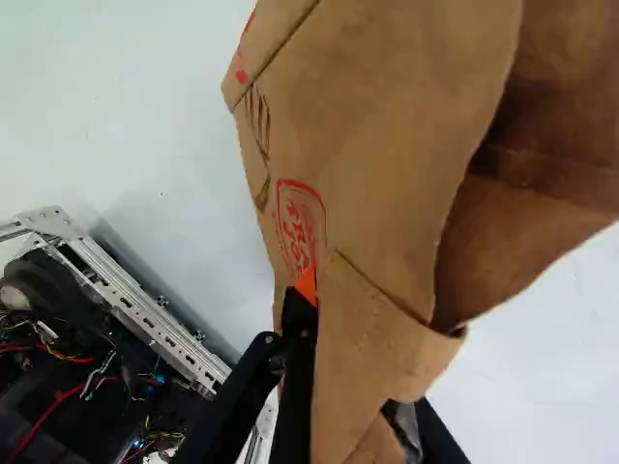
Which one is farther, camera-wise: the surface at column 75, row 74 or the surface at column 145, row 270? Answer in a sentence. The surface at column 145, row 270, it's more distant.
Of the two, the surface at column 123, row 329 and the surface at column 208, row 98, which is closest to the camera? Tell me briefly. Closer: the surface at column 208, row 98
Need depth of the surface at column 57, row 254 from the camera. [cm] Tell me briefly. Somewhere near 34.4 cm.
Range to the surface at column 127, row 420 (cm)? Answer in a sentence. It's 36.3 cm away.
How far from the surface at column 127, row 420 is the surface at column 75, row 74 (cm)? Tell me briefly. About 53.6 cm apart.
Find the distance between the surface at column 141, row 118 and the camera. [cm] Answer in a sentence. The camera is 33.2 cm from the surface at column 141, row 118.
